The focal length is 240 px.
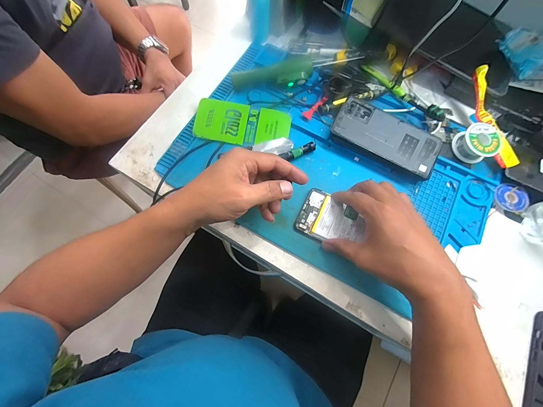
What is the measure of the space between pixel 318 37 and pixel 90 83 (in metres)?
0.478

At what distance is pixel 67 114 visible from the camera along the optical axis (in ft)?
1.339

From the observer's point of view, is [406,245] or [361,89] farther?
[361,89]

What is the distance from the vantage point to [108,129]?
19.05 inches

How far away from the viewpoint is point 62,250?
28.8cm

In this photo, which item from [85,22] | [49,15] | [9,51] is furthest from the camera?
[85,22]

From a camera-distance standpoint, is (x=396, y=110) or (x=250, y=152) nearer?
(x=250, y=152)

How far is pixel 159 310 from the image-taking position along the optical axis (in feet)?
1.720

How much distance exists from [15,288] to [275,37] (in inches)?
21.42

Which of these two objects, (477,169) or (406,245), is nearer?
(406,245)

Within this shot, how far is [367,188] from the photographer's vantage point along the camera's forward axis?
1.036 feet

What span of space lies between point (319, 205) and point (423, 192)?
0.166m

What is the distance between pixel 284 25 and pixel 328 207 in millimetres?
366

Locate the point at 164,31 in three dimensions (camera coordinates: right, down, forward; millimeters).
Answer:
(-339, -546, 773)

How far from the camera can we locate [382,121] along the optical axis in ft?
1.249

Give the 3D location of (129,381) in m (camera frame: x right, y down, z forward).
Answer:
(-0.151, 0.188, 0.260)

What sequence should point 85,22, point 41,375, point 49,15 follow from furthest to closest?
point 85,22, point 49,15, point 41,375

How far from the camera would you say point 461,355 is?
22.7 cm

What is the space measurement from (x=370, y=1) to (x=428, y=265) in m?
0.481

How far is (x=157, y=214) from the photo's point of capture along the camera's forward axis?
274 mm

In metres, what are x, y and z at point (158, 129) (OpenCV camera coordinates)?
(-0.188, -0.124, 0.407)

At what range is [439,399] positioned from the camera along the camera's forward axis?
9.39 inches

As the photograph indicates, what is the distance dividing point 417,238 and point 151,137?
40.8cm
